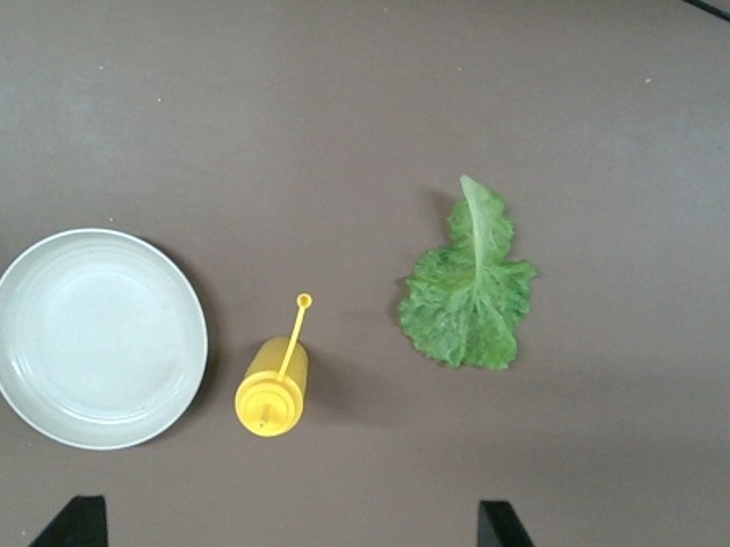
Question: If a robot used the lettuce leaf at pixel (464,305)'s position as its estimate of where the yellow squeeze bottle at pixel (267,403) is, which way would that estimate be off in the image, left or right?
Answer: right

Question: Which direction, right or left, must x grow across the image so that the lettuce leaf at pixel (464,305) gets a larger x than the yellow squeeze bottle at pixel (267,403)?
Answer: right

